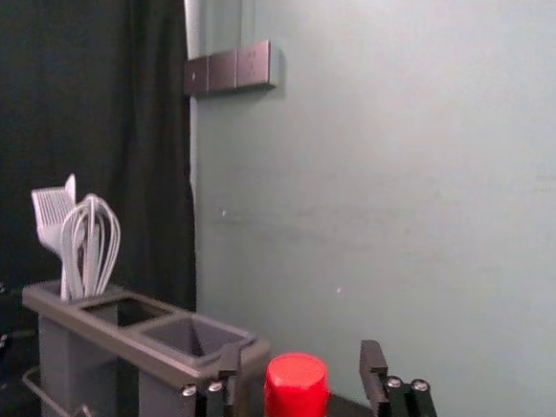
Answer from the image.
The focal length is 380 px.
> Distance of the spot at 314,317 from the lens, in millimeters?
825
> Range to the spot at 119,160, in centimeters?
90.0
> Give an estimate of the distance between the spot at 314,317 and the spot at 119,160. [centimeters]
58.6
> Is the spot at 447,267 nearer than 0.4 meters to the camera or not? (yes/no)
No
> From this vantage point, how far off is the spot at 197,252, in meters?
1.028
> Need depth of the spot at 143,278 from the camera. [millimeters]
972
